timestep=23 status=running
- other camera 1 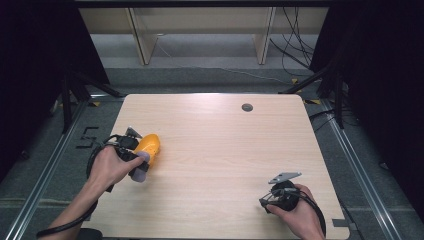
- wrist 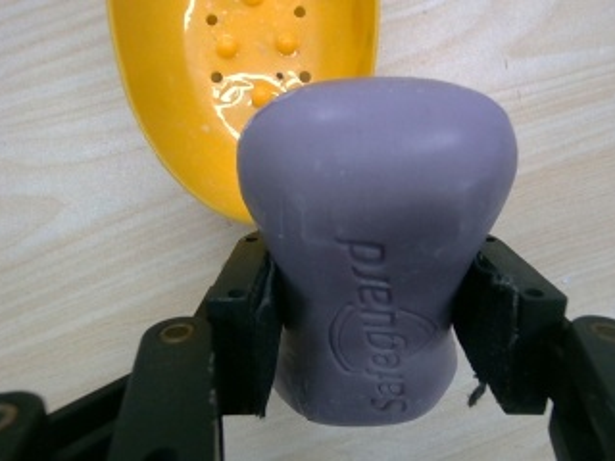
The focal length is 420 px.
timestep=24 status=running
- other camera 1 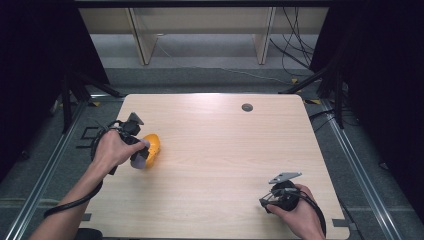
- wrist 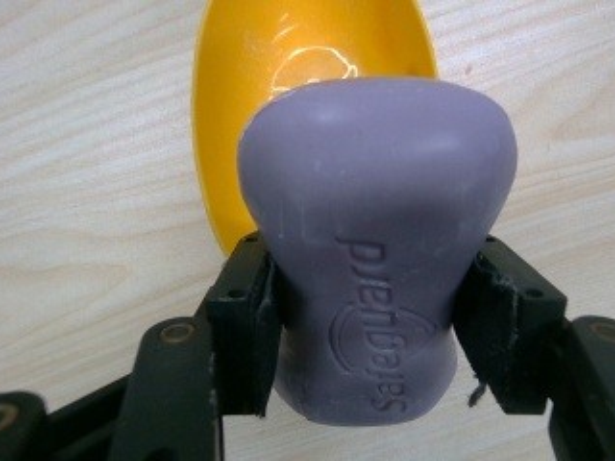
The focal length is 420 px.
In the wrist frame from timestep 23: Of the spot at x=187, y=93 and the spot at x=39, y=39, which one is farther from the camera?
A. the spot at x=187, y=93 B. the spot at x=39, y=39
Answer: B.
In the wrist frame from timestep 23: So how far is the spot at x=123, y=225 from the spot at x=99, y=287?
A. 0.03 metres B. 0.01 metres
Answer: A.
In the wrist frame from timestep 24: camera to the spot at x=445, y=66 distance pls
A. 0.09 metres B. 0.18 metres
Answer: B.
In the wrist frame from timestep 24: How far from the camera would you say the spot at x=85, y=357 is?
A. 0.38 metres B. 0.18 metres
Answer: B.
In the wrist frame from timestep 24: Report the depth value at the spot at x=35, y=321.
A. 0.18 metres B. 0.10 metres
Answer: A.
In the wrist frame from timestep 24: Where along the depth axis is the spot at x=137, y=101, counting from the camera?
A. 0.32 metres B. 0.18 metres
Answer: B.
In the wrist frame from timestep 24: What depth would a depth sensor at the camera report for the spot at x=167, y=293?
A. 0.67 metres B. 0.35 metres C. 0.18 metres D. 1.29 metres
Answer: C.
